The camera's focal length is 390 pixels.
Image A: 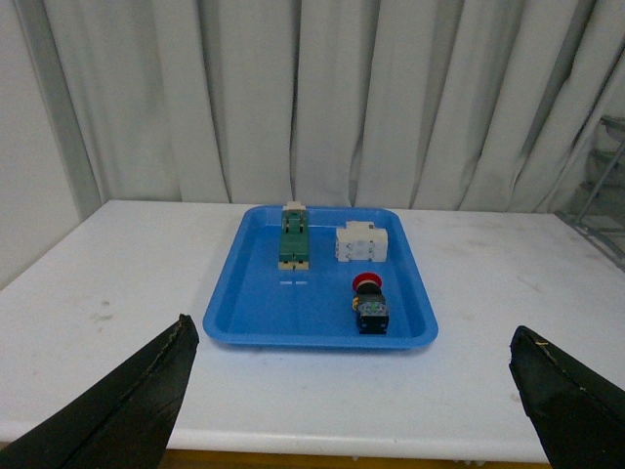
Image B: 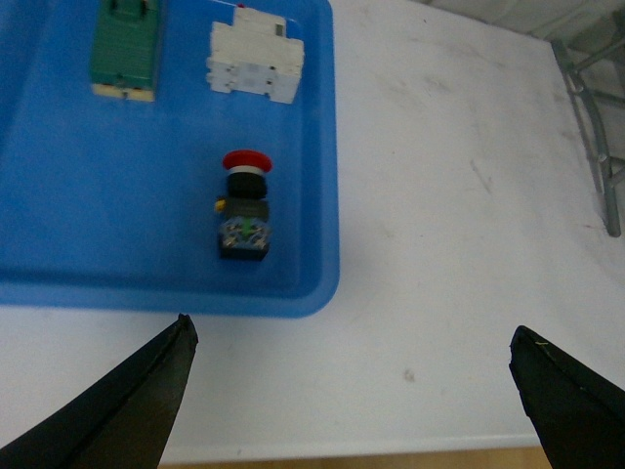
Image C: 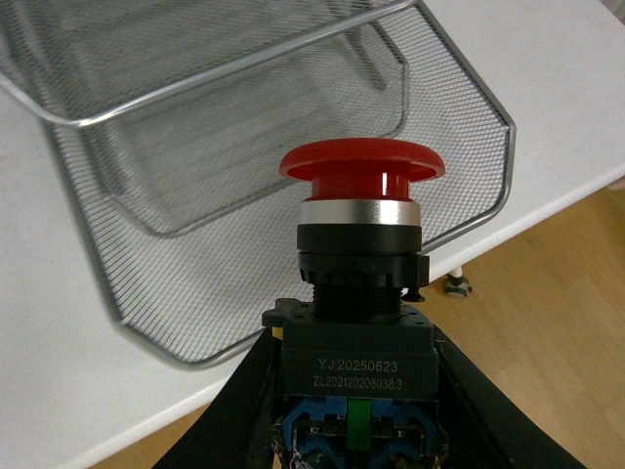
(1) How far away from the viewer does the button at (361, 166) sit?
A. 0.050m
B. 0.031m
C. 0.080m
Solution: C.
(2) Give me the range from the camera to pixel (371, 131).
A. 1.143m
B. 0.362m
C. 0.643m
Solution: B.
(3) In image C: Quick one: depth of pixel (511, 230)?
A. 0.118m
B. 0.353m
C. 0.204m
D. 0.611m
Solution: B.
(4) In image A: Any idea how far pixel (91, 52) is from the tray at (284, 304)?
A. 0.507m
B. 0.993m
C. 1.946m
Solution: A.
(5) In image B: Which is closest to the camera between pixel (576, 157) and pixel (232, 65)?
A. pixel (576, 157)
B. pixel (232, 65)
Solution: B.
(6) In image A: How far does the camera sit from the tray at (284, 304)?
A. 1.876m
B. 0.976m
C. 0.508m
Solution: C.
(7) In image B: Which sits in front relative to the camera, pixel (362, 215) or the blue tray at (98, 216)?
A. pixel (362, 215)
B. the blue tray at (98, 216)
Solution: B.
